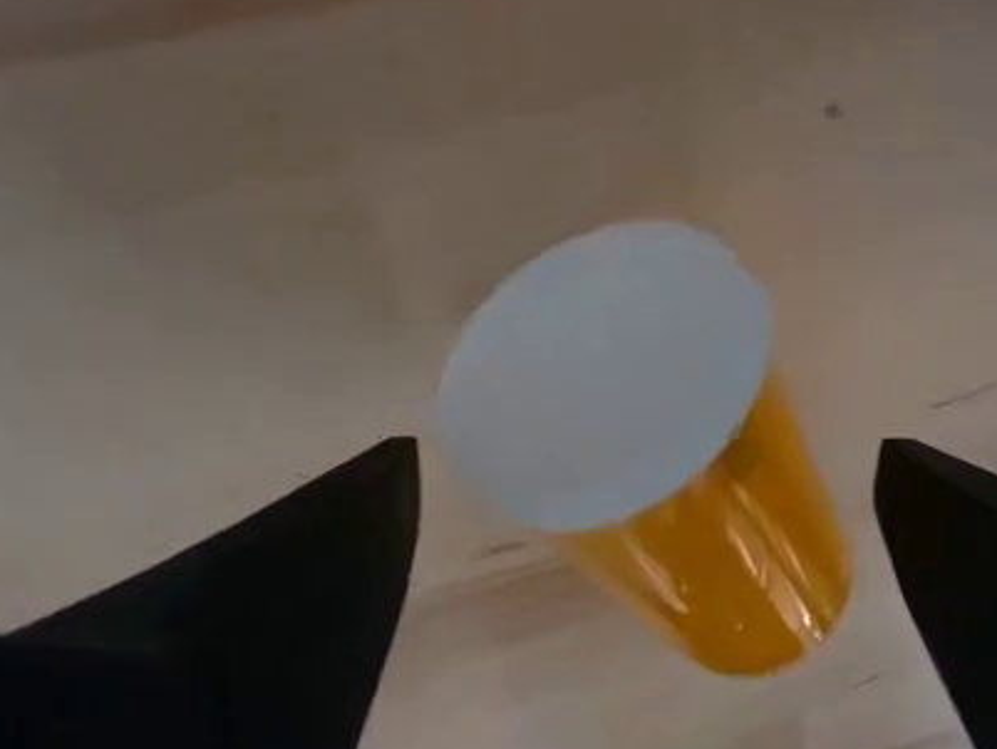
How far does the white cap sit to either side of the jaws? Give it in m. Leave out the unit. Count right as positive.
-0.008
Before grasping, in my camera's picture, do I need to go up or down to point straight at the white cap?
up
